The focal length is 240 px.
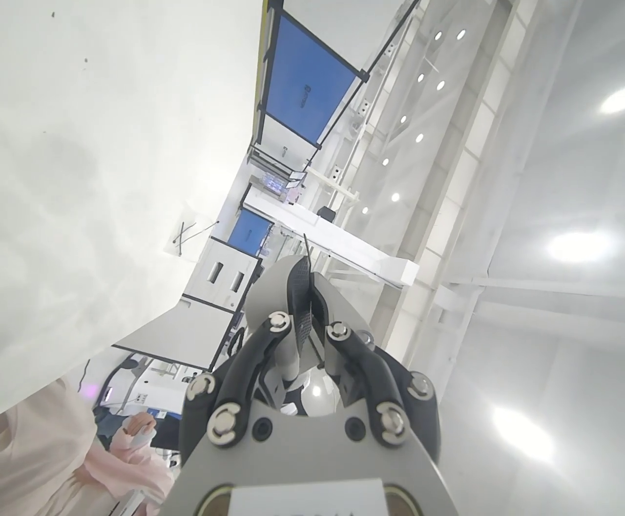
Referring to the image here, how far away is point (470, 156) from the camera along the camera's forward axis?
3472 millimetres

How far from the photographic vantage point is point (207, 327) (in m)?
1.116

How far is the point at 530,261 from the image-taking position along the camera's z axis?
8.590 ft

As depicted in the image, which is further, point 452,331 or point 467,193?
point 467,193

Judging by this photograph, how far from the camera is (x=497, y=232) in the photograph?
3043 mm

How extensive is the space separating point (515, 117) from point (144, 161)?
16.429 ft

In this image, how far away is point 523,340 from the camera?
2353 millimetres

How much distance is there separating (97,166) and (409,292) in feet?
12.222

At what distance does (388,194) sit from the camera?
4.678 metres

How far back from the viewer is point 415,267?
3.385 meters

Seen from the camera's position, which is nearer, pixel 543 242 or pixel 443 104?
pixel 543 242

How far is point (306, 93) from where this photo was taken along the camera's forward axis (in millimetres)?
2256

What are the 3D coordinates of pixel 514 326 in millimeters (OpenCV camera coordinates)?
(2336, 610, 2467)

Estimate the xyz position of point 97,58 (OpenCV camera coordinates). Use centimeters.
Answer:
(-13.1, -13.2, 12.8)

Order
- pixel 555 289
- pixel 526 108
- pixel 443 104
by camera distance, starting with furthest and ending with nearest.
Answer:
pixel 443 104 → pixel 526 108 → pixel 555 289

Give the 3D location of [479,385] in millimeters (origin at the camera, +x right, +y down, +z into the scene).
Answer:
(2023, 1331, 2578)

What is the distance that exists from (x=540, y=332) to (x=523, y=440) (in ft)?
3.574

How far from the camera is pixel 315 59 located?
1.946 metres

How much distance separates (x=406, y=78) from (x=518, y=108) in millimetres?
2861

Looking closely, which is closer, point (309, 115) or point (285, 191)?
point (309, 115)

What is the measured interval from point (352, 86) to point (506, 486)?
4.136m

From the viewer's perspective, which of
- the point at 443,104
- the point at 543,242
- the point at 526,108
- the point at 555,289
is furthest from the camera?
the point at 443,104

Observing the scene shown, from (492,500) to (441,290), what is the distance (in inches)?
94.55
